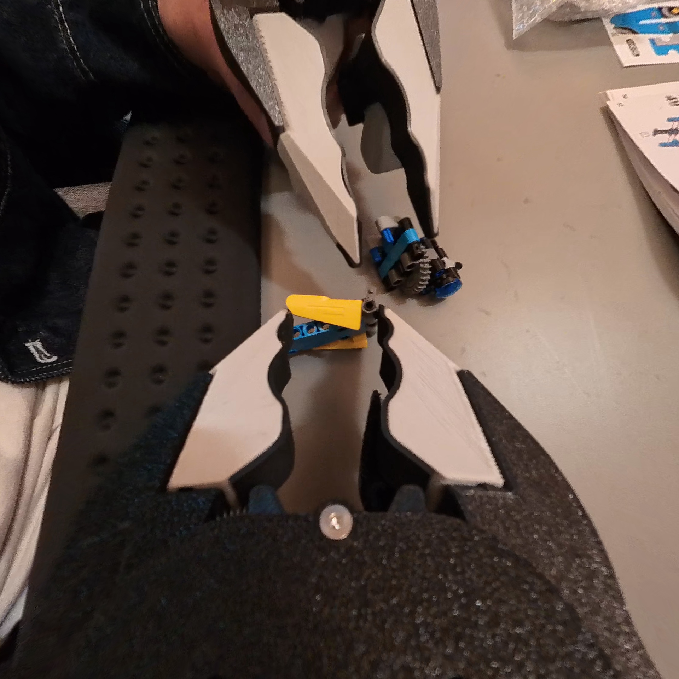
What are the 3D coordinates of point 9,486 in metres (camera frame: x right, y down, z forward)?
(-0.185, 0.083, 0.160)

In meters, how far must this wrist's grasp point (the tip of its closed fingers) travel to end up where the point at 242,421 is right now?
0.089

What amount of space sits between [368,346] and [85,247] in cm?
27.3

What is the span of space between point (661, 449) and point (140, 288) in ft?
0.974

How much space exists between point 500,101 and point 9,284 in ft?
1.259

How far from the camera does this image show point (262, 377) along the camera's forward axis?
0.295 feet

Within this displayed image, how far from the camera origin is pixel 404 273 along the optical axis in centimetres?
16.6

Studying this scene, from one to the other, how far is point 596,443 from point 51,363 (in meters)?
0.337

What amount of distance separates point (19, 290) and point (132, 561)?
25.7 centimetres

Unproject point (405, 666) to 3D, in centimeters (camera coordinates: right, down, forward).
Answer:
(0.9, 4.3, 3.7)

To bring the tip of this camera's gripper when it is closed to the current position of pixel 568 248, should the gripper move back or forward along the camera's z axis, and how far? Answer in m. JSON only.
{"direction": "forward", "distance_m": 0.031}

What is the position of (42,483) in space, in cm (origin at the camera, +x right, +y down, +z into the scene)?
(-18.3, 8.9, 17.6)

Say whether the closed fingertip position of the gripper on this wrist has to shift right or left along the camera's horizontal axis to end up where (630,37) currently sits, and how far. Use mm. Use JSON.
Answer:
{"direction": "right", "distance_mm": 237}

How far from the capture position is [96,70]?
0.600 ft

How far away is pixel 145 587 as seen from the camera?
4.4cm

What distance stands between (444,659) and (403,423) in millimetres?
43

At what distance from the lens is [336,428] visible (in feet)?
0.531

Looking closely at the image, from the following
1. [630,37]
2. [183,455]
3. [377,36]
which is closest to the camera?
[183,455]

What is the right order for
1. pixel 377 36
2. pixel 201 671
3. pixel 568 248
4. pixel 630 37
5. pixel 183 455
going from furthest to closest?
1. pixel 630 37
2. pixel 568 248
3. pixel 377 36
4. pixel 183 455
5. pixel 201 671

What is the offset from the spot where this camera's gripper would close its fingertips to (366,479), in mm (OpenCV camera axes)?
(15, 90, 1)

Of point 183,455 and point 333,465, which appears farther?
point 333,465

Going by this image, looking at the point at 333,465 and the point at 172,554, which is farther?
the point at 333,465

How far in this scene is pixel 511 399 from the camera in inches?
6.30

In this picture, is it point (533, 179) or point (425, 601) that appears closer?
point (425, 601)

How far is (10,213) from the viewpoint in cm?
19.6

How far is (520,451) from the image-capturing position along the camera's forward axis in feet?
0.222

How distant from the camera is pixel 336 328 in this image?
0.484ft
